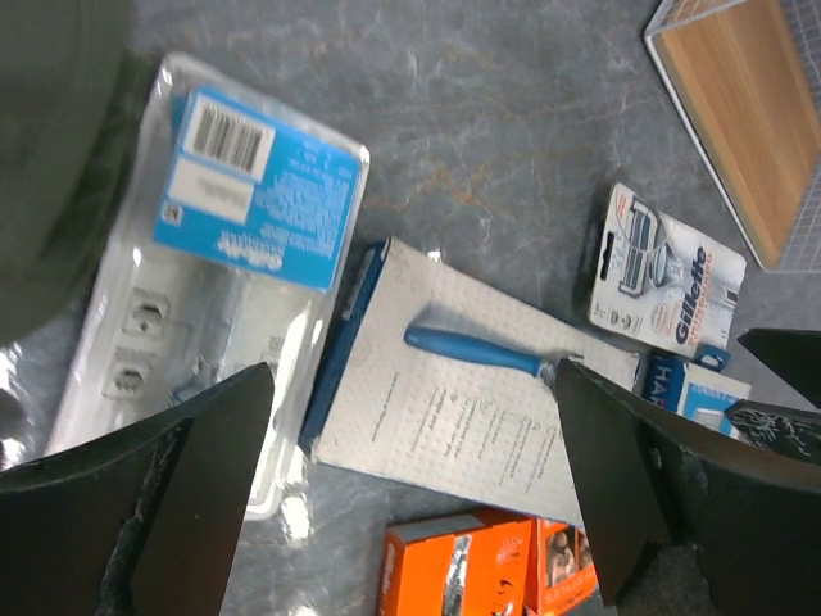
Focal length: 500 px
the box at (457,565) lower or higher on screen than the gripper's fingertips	lower
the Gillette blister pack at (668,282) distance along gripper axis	19 centimeters
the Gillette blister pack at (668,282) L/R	right
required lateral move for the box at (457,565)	right
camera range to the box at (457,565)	30 centimeters
